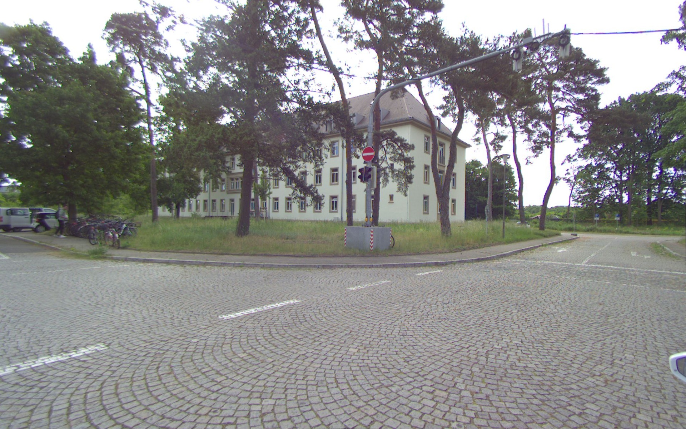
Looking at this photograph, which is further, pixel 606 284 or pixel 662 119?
pixel 662 119

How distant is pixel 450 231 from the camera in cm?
1925

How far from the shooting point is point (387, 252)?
45.6ft

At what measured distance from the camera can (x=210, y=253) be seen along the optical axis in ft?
41.3

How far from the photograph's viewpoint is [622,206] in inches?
3019

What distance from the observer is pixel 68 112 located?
20273mm

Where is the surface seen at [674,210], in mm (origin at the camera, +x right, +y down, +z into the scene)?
(69595, -1304, 74368)

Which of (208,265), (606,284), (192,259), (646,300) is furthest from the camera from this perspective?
(192,259)

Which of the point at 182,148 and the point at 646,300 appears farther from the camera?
the point at 182,148

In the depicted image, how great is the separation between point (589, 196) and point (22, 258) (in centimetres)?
9129

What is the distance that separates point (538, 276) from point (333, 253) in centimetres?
680

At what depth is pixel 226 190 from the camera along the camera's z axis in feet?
203

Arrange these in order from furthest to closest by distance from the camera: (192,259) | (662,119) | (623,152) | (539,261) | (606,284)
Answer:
(623,152)
(662,119)
(539,261)
(192,259)
(606,284)

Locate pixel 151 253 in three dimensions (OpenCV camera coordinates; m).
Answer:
(-6.83, 1.22, 12.40)

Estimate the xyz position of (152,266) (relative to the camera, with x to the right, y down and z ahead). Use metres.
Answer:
(-5.36, 1.32, 9.76)

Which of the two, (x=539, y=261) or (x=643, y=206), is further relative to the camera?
(x=643, y=206)

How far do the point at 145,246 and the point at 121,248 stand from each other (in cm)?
98

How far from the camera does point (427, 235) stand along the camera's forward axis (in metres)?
18.2

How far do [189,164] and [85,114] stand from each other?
41.3 ft

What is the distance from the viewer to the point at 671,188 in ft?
231

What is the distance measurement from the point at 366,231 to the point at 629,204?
278 feet

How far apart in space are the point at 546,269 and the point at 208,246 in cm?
1159

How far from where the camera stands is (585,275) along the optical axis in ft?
30.8
